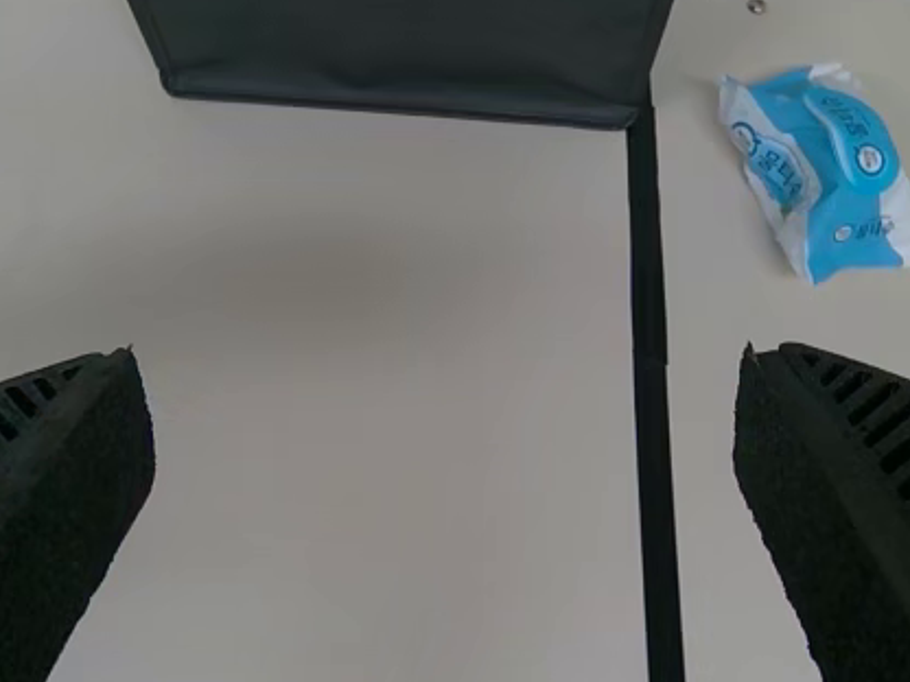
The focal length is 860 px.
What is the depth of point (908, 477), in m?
0.084
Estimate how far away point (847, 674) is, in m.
0.082
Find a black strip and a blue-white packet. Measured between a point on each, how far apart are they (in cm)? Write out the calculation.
Black strip: at (646, 239), depth ≈ 50.5 cm
Blue-white packet: at (825, 175), depth ≈ 46.4 cm
Offset in the image plane ≈ 9.6 cm
Depth offset = 50.5 - 46.4 = 4.1 cm
Total distance = sqrt(offset in the image plane^2 + depth offset^2) = sqrt(9.6^2 + 4.1^2) = 10.4 cm
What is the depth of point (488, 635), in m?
0.404
